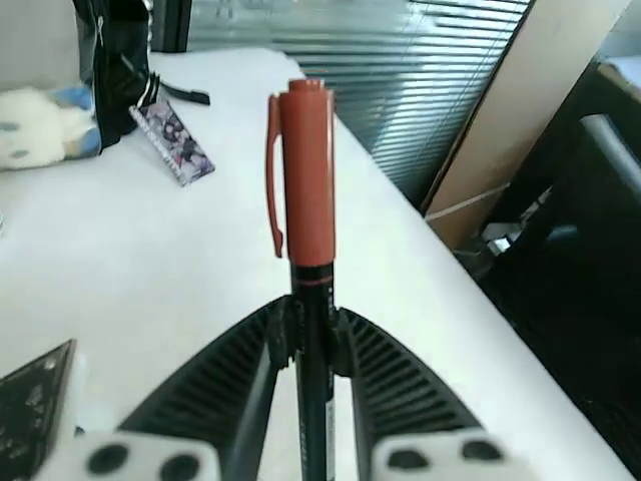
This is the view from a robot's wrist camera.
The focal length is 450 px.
1. How big is the card @ <171, 140> along its longest side in m? No need to be exact.
0.10 m
2. Measure how far the bag @ <109, 60> and the card @ <171, 140> are from each other. Use m. No need to be exact.
0.11 m
3. Which is nearer to us in this shot, the card @ <171, 140> or the soft toy @ <40, 120>?
The soft toy
